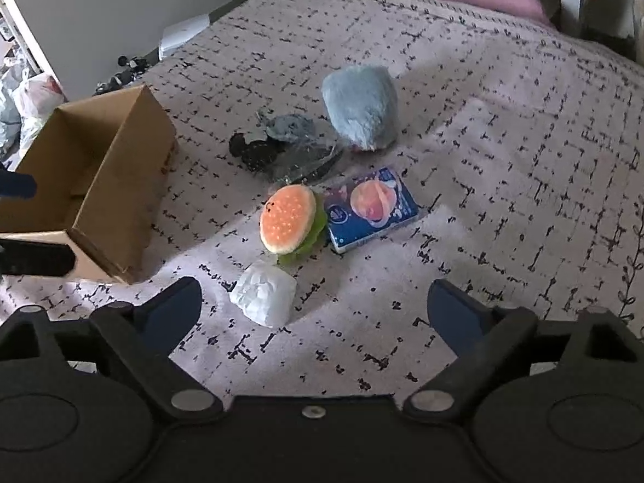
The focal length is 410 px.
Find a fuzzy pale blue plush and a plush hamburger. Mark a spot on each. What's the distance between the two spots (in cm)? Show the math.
Fuzzy pale blue plush: at (358, 94), depth ≈ 37.1 cm
Plush hamburger: at (294, 217), depth ≈ 31.6 cm
Offset across the image ≈ 12.2 cm
Depth offset = 37.1 - 31.6 = 5.5 cm
Total distance = √(offset across the image² + depth offset²) = √(12.2² + 5.5²) = 13.4 cm
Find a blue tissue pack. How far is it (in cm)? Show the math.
Position in the image: (371, 205)
Edges: (327, 224), (406, 187)
Apparent size = √((406 - 327)² + (224 - 187)²) = 87 px
Real size ≈ 7.1 cm
Depth = focal length × real size / apparent size = 410 × 7.1 / 87 = 33.5 cm
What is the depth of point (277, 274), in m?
0.304
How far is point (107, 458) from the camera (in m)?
0.040
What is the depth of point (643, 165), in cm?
32.5
